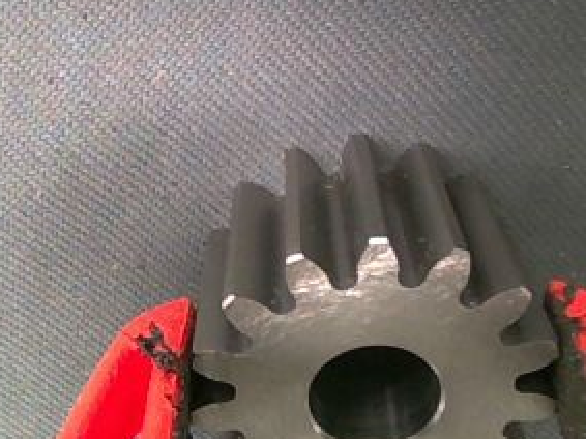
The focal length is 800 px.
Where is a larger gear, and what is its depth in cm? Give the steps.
Location: (367, 330)
Edges: (197, 327), (551, 336)
Apparent size = √((551 - 197)² + (336 - 327)²) = 354 px
Actual size ≈ 3.7 cm
Distance = focal length · actual size / apparent size = 800 · 3.7 / 354 = 8.4 cm
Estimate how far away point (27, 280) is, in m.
0.115
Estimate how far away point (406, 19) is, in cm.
10.1
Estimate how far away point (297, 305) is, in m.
0.079
